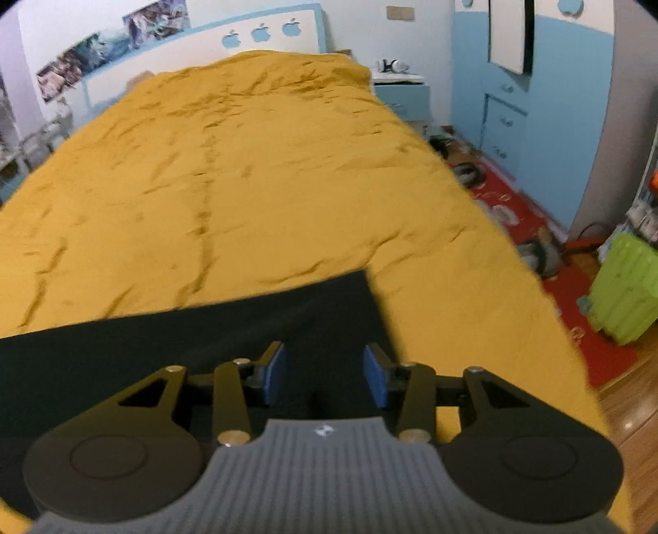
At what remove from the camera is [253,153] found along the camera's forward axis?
0.538 metres

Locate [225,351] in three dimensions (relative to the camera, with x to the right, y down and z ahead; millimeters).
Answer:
(-77, 60, 228)

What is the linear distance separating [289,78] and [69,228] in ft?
2.949

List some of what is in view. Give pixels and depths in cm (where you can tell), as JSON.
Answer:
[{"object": "red rug", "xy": [535, 230], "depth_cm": 107.5}, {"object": "black pants", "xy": [185, 341], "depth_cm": 24.1}, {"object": "yellow quilt", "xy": [246, 185], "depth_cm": 44.2}, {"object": "green box", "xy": [625, 291]}, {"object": "blue nightstand", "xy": [403, 95], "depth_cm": 125.6}]

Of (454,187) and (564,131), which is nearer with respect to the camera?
(454,187)

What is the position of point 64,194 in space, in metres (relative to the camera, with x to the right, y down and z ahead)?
(-0.779, -0.241, 0.656)

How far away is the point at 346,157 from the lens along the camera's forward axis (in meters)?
0.457

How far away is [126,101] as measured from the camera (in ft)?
3.396

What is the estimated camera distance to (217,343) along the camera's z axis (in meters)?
0.236

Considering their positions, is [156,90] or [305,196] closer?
[305,196]

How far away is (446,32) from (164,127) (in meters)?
1.673

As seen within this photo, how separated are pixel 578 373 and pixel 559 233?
1160 millimetres

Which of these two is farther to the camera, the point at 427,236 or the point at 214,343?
the point at 427,236

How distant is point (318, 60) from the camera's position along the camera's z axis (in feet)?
3.404

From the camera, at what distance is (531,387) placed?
0.586 ft

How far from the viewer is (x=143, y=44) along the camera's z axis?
3.866 ft

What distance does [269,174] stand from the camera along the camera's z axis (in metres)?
0.458

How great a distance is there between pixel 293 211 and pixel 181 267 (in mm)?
149
